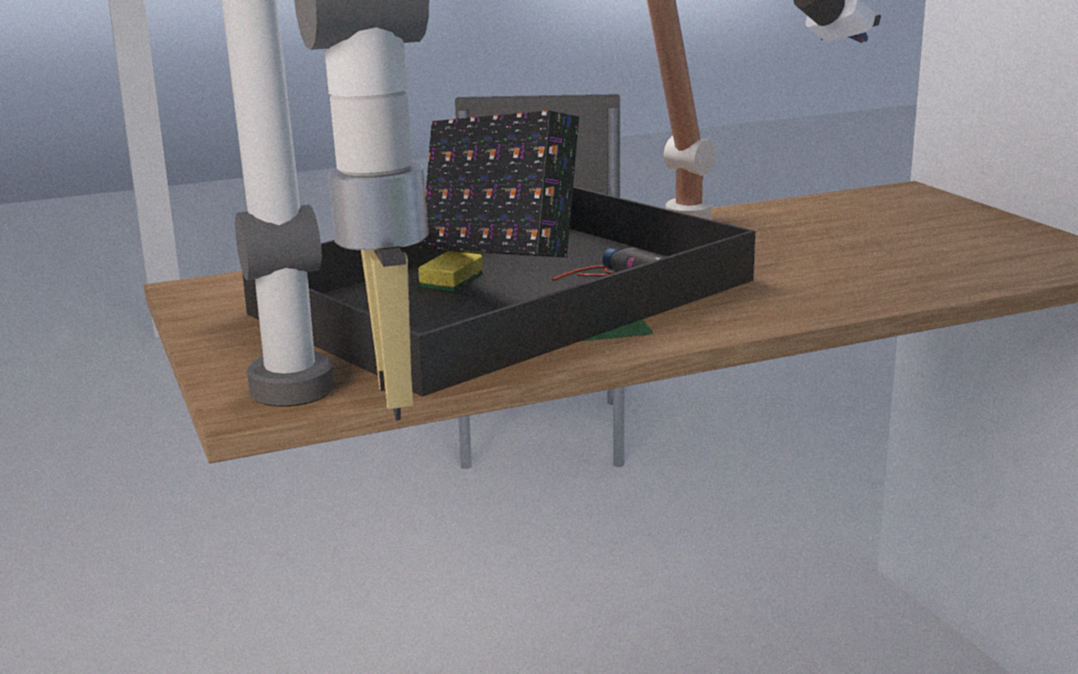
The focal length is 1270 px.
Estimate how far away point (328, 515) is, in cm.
295.6
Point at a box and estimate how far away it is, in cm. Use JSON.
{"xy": [502, 184], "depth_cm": 173.3}
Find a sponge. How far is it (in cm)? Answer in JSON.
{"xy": [450, 270], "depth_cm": 180.9}
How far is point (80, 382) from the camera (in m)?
3.75
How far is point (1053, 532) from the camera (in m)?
2.18
